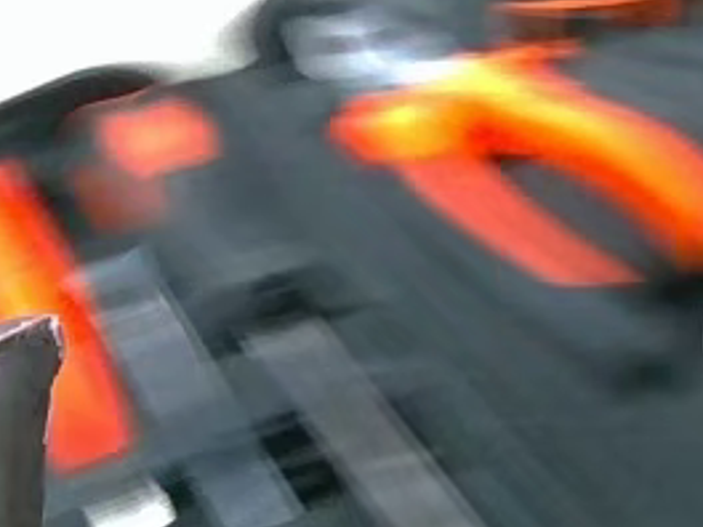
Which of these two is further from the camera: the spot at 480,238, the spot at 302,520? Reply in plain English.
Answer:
The spot at 480,238 is further.
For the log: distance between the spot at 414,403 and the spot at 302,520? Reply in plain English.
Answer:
Looks like 2.9 centimeters.
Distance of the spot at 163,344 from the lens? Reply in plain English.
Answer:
Roughly 21.2 centimeters.
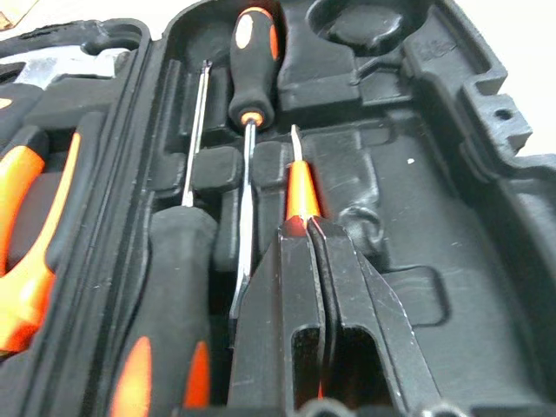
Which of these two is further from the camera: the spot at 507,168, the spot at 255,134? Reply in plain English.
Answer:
The spot at 255,134 is further.
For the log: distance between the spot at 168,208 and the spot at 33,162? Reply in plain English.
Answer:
Looks like 7.7 centimeters.
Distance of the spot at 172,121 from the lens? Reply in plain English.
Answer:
Roughly 14.8 centimeters.
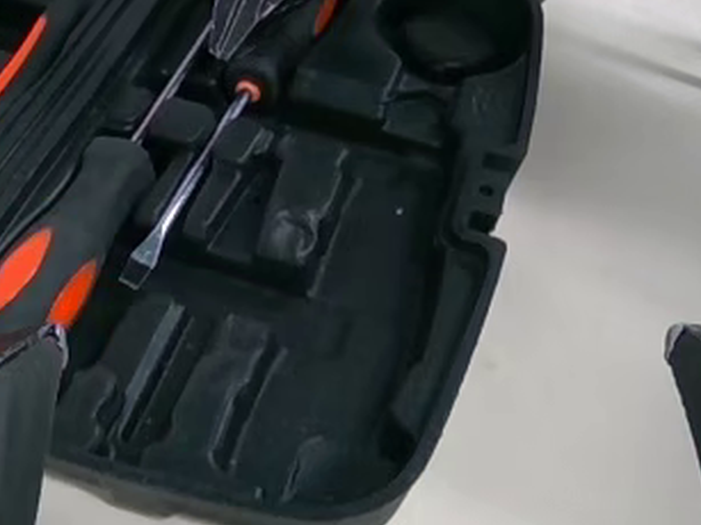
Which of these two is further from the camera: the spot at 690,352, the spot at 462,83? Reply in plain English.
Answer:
The spot at 462,83 is further.
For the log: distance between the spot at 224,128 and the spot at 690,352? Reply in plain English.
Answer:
Looks like 21.1 centimeters.
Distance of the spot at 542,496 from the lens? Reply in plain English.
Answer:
Roughly 24.1 centimeters.
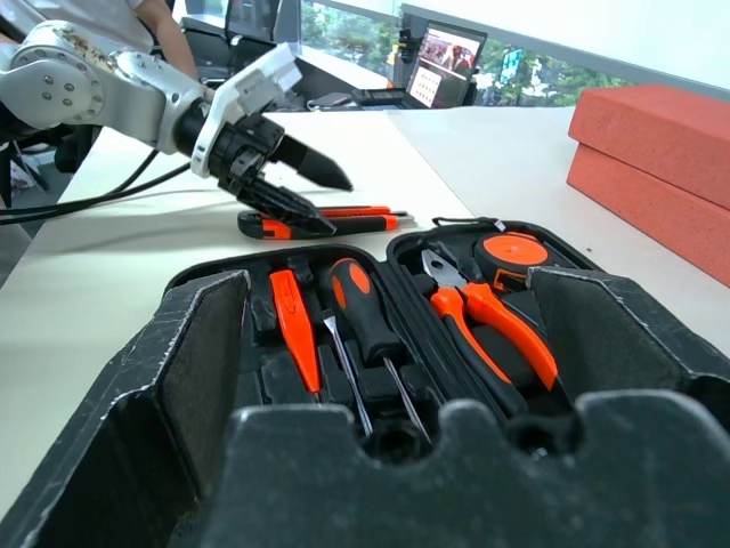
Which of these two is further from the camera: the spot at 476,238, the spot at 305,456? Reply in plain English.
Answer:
The spot at 476,238 is further.
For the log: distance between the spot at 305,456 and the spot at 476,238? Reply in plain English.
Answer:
Looks like 32.2 centimeters.
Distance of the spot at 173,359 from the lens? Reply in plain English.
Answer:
Roughly 6.2 centimeters.
